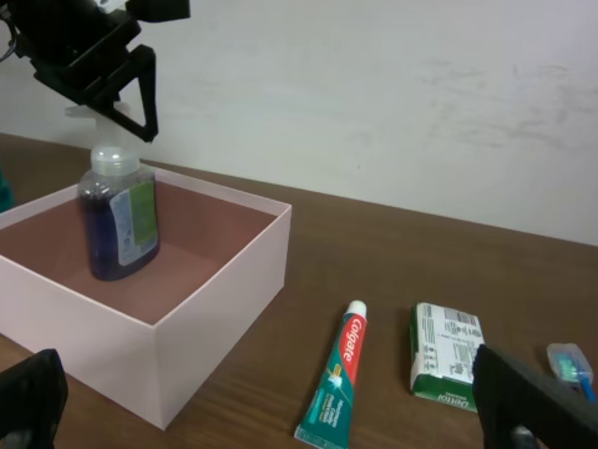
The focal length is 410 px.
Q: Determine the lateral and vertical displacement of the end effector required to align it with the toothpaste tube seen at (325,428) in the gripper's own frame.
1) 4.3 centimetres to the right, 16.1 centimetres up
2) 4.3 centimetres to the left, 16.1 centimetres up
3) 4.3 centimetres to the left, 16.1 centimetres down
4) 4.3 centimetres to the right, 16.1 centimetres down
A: 4)
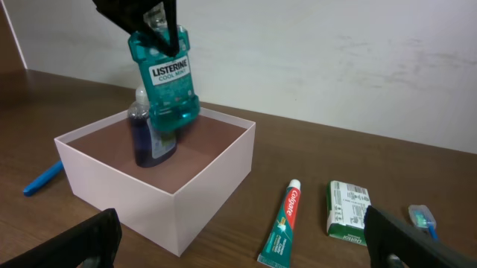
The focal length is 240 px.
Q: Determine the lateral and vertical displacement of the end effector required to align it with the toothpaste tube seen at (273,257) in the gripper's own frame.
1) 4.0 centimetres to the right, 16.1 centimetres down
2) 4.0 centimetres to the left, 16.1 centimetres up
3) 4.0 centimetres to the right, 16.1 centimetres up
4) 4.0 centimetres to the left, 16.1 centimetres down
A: 1)
